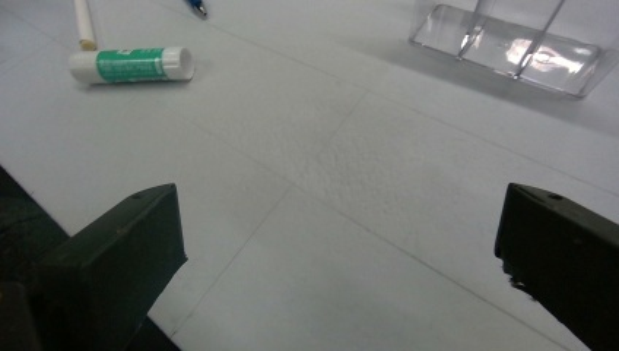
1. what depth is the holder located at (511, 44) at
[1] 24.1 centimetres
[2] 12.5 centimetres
[1] 24.1 centimetres
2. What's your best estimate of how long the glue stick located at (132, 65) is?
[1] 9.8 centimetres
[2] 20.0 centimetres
[1] 9.8 centimetres
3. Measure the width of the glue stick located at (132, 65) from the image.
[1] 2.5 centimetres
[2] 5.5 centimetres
[1] 2.5 centimetres
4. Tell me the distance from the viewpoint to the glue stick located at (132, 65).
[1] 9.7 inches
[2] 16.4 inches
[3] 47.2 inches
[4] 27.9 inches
[1] 9.7 inches
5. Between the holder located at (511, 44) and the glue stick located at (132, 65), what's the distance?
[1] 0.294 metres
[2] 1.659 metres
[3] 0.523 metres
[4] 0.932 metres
[1] 0.294 metres
